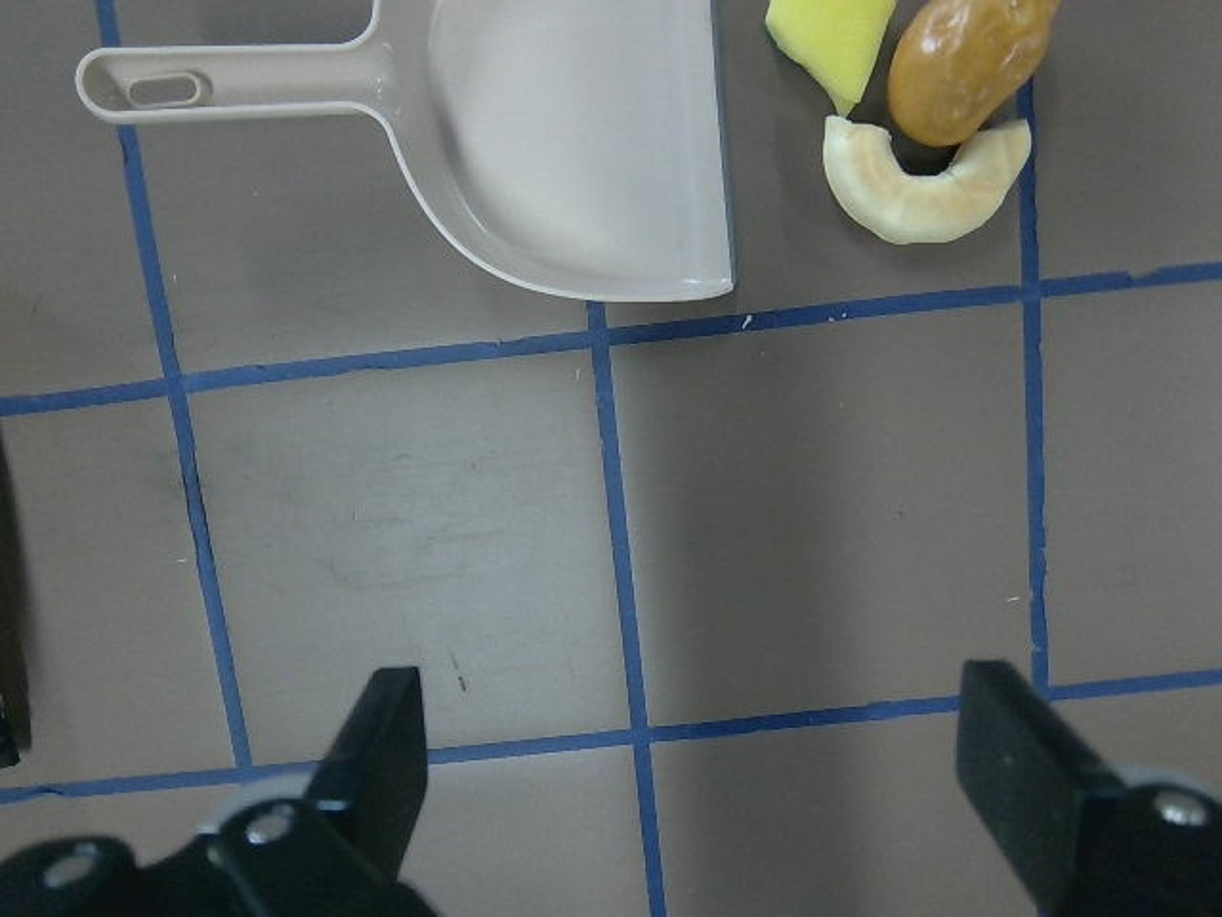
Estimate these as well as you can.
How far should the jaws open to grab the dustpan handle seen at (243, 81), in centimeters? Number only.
3

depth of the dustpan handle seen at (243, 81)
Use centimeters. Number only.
40

